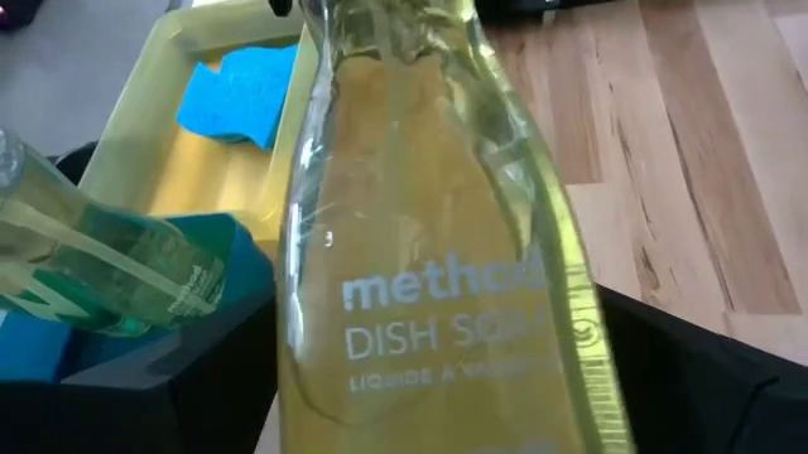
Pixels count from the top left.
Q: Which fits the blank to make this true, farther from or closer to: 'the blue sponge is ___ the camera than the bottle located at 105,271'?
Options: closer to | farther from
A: farther from
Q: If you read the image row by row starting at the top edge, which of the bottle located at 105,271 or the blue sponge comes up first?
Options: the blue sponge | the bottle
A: the blue sponge
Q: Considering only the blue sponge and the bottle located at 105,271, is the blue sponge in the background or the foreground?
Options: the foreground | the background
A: the background
